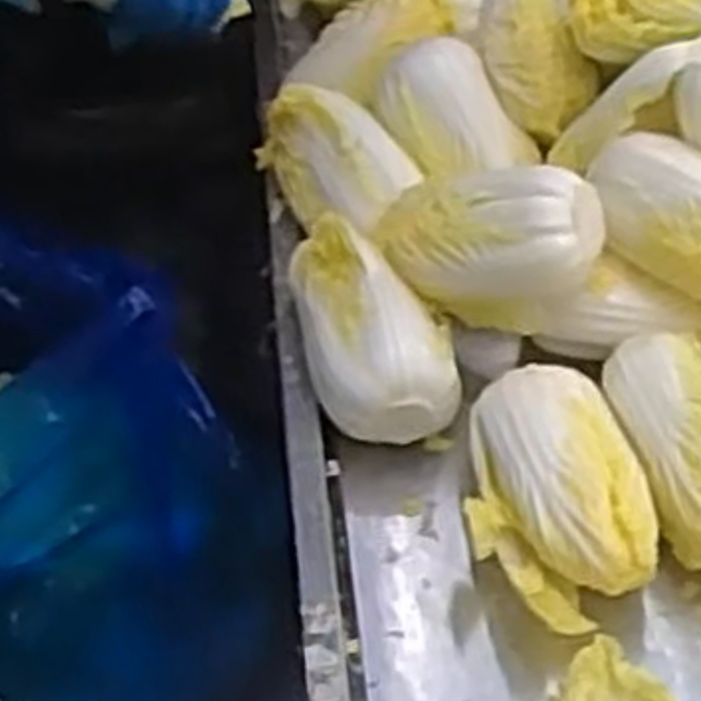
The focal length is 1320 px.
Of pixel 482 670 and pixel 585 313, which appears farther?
pixel 585 313

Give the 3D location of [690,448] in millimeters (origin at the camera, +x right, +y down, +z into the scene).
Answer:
(176, 50, 672)

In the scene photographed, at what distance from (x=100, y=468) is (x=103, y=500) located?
2.3 cm

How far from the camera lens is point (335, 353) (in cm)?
75.0

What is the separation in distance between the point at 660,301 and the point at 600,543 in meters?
0.182

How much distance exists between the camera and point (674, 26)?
78.4 centimetres

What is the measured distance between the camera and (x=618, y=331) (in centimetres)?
77.1

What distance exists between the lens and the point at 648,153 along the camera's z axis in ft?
2.524

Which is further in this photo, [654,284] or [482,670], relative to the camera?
[654,284]

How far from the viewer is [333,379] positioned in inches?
29.34

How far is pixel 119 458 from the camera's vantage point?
0.971 meters

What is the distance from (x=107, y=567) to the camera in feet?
3.199

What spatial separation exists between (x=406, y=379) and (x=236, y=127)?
0.395m

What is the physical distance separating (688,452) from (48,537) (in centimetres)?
45.0

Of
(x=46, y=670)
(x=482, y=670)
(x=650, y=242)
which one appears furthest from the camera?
(x=46, y=670)

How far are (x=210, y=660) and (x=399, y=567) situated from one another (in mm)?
330

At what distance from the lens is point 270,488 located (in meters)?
1.010

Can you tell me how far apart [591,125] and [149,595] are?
0.466 m

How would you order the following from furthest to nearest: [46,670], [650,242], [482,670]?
1. [46,670]
2. [650,242]
3. [482,670]

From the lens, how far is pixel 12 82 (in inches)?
41.04

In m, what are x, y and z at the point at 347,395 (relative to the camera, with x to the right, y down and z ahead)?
(-0.001, 0.025, 0.738)

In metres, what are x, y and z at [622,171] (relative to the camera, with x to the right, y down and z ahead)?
(0.158, -0.103, 0.768)
